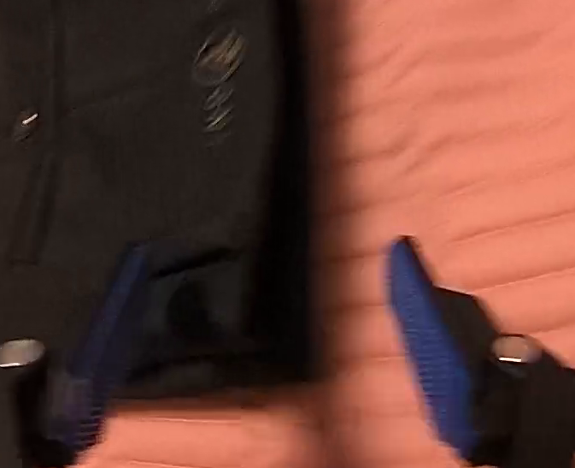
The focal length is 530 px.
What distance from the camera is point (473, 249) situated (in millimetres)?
223

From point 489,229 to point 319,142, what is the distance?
3.66 inches

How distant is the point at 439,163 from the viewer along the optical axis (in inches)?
9.39

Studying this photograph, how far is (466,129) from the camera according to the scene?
0.785 ft

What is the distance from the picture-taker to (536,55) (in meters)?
0.239

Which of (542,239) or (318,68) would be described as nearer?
(542,239)

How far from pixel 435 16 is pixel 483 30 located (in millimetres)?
28

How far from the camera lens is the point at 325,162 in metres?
0.253

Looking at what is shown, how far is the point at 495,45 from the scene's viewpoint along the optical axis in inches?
9.73

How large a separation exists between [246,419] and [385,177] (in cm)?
13.0

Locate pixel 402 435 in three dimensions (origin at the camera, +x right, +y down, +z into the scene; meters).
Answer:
(0.049, 0.088, 0.212)

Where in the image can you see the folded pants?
[64,138]

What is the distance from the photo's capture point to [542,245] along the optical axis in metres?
0.215

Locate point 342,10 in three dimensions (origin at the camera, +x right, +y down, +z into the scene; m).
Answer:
(0.032, -0.125, 0.277)

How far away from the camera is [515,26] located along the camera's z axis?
24.7cm

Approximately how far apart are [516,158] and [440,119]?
0.140 feet
